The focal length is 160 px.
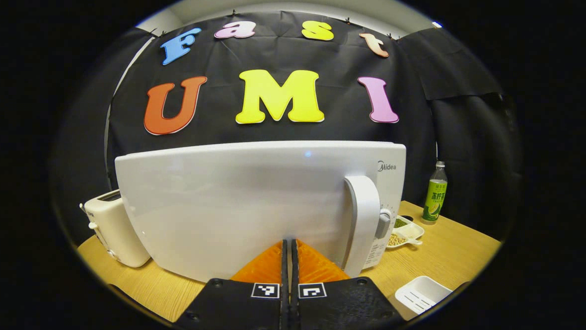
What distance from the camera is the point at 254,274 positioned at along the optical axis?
8.0cm

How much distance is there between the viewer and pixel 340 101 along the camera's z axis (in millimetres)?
605

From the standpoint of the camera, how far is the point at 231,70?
0.531 meters

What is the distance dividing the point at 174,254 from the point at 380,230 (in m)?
0.268

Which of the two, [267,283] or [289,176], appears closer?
[267,283]

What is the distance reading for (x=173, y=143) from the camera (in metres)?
0.488

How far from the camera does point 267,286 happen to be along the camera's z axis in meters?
0.061

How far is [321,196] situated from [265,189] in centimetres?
5.2

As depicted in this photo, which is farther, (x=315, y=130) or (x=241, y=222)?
(x=315, y=130)

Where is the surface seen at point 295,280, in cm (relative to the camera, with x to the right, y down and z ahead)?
(0.1, 7.8, 7.2)

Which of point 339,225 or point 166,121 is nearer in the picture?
point 339,225

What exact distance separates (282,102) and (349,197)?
21.73 inches

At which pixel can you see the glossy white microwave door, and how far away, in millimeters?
[245, 205], 136 millimeters

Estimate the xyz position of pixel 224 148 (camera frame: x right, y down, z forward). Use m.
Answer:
(-0.059, -0.017, 0.129)

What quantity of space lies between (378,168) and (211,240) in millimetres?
198

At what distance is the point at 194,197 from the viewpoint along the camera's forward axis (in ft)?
0.424

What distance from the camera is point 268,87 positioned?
571mm

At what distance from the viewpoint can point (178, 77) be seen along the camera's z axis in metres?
0.468
